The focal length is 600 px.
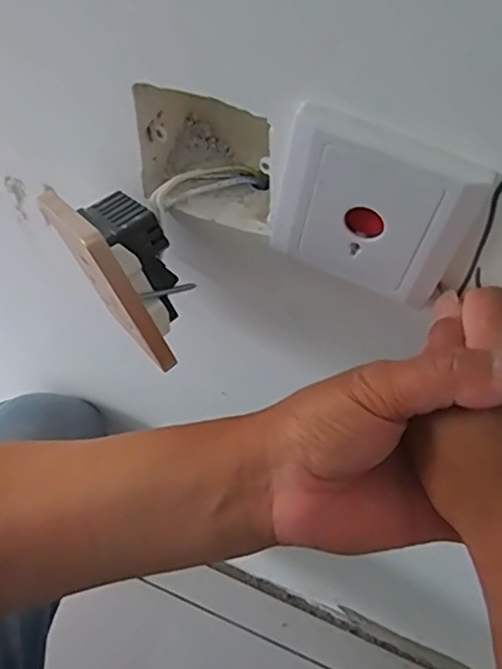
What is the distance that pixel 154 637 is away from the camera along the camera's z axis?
42.69 inches

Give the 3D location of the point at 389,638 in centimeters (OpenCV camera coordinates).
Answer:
(18.1, 39.6, 78.1)

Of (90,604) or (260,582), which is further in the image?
(90,604)

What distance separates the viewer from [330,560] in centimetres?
79.6

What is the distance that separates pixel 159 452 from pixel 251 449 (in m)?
0.04

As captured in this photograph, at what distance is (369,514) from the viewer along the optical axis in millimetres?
265

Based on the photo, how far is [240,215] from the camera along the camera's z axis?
32.9 centimetres

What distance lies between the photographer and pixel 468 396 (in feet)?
0.74

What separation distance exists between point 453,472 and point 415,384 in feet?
0.14

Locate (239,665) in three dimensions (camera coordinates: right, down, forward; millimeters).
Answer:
(-20, 578, 1055)

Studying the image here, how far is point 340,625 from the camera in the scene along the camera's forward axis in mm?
806

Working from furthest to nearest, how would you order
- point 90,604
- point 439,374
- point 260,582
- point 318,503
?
point 90,604, point 260,582, point 318,503, point 439,374

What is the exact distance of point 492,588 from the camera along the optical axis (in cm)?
23.4

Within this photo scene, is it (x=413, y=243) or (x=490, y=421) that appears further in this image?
(x=413, y=243)

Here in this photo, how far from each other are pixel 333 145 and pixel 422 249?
0.204 ft

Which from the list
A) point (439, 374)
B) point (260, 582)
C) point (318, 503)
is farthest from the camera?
point (260, 582)

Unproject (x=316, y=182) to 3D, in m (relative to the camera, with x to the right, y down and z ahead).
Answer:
(0.029, -0.067, 0.266)

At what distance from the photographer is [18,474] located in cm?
27.2

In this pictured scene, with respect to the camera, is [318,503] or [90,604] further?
[90,604]

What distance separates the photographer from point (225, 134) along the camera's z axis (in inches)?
13.83

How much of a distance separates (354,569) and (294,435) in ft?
1.99

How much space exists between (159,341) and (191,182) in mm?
90

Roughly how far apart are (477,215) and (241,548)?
0.18m
